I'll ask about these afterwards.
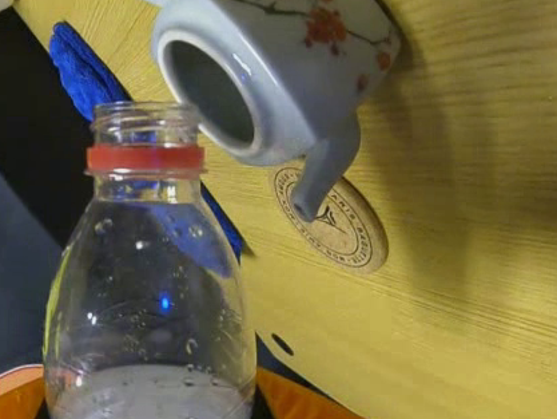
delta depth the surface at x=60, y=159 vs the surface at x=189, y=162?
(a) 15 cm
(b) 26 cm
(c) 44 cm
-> c
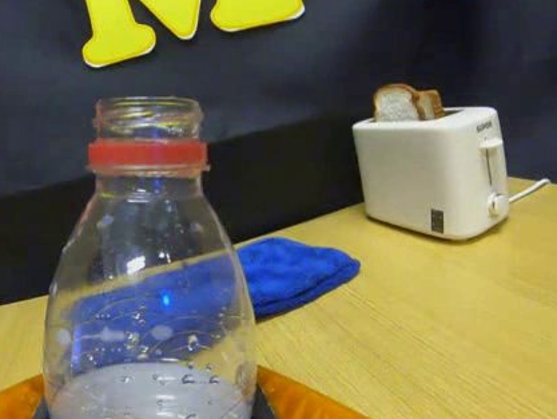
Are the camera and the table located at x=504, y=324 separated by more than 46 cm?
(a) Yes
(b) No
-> b
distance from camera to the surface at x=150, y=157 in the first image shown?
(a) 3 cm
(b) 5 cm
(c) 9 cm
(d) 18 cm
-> c
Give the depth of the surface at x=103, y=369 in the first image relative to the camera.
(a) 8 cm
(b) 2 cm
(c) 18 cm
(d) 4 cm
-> a
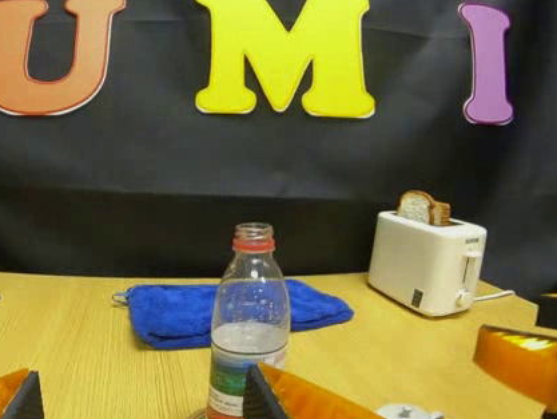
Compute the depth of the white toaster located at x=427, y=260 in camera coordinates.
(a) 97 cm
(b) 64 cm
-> b
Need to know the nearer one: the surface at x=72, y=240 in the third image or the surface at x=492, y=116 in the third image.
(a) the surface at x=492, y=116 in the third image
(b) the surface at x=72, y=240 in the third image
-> b
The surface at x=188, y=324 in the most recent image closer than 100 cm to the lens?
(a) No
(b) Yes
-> b
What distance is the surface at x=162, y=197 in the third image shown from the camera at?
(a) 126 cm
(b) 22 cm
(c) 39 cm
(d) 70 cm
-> d
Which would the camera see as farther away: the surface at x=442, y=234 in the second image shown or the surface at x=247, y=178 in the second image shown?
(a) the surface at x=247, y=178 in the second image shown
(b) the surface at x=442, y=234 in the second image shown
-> a
